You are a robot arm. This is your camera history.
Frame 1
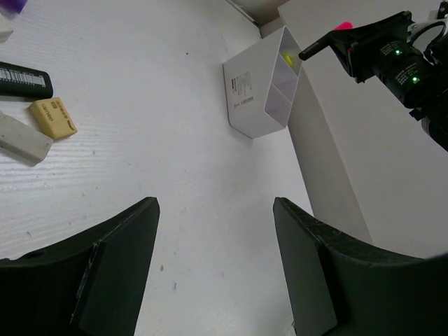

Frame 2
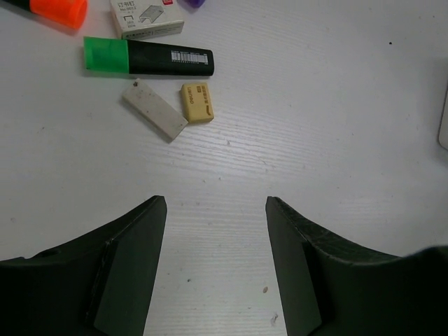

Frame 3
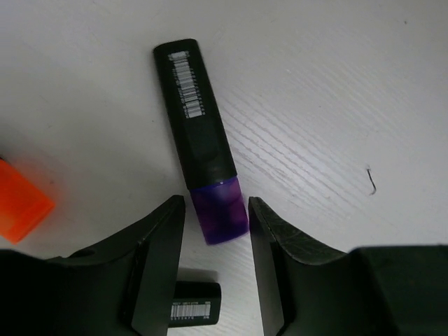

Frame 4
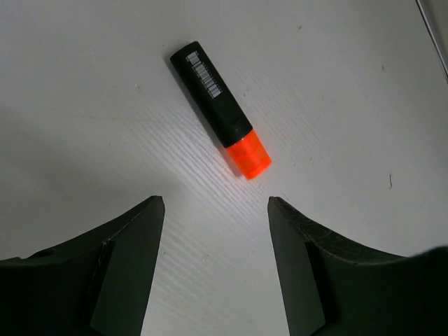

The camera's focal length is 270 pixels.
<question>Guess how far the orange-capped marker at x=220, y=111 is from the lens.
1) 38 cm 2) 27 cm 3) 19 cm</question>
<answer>3) 19 cm</answer>
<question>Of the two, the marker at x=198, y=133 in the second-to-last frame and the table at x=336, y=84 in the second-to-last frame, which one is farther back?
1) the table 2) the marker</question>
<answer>1) the table</answer>
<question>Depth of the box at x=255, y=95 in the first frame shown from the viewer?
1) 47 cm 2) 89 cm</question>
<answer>1) 47 cm</answer>
